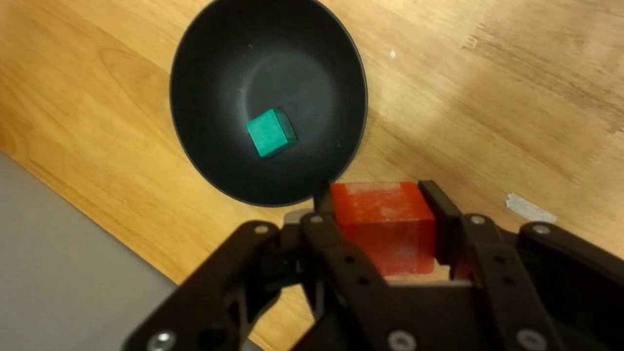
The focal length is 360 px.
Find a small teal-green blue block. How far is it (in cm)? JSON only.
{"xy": [269, 132], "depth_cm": 32.8}
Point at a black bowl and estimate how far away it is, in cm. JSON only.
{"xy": [307, 87], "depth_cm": 33.6}
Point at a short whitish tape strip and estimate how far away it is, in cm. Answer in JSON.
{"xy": [531, 209], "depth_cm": 30.1}
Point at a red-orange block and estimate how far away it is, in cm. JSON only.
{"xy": [385, 215], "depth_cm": 14.1}
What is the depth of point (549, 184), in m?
0.293
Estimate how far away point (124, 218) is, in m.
0.440
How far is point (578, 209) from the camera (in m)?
0.290
